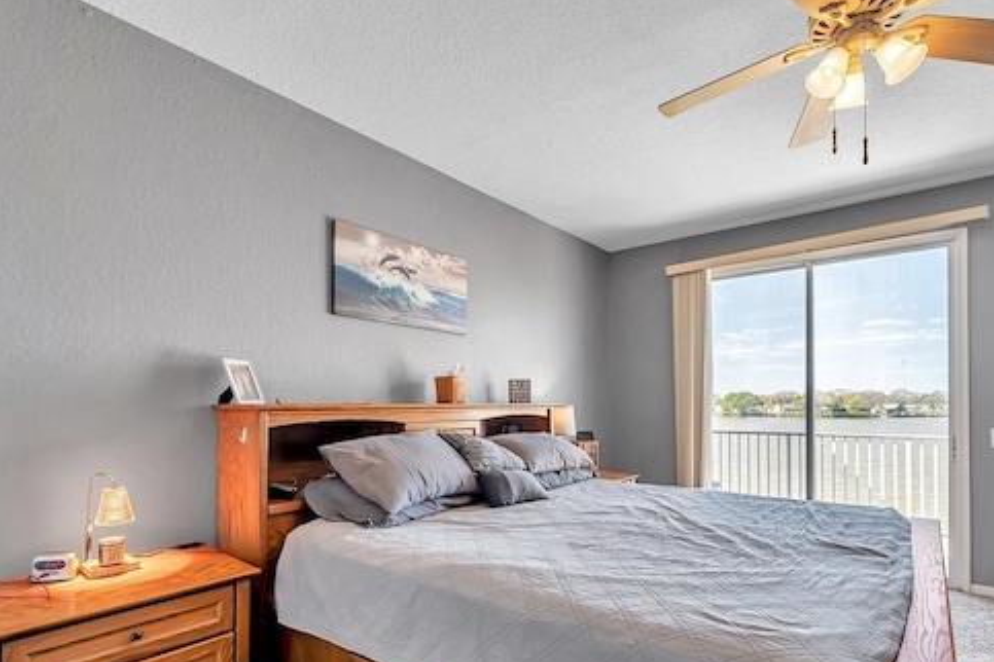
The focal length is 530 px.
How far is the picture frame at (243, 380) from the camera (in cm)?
216.8
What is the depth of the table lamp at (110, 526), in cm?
173.0
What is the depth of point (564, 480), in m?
2.980
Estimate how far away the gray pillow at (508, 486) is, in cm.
239.5
